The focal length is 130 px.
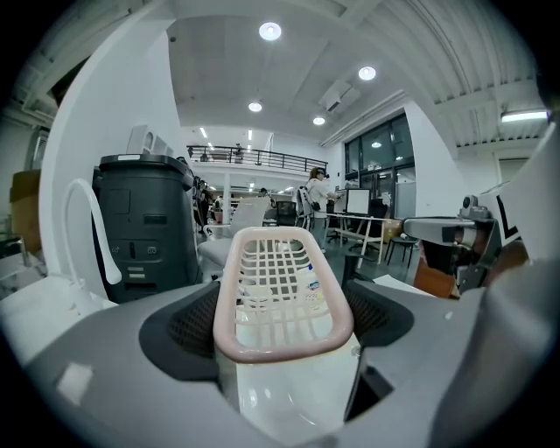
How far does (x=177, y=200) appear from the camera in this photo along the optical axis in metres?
0.601

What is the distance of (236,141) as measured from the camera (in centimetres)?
536.1

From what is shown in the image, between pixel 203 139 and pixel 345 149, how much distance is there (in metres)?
6.696

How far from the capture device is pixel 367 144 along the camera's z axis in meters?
4.456

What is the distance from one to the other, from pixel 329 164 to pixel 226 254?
6.985 metres

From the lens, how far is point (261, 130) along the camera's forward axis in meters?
5.341

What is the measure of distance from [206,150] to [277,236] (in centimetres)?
667.2

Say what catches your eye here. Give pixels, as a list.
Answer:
- basket [281, 297]

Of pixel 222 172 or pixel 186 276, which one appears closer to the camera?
pixel 186 276

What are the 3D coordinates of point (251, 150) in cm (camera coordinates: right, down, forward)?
(-141.9, -329.7, 554.4)

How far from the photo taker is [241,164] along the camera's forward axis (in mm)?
5328

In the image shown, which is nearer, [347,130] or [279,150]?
[347,130]

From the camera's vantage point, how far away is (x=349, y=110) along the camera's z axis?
3921 mm

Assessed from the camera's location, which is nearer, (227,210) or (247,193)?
(227,210)

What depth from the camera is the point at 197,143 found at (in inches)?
190.66

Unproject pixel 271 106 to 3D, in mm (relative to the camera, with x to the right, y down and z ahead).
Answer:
(-431, -4608, 4220)

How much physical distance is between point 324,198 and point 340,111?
189.55 inches

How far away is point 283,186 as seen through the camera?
19.973ft
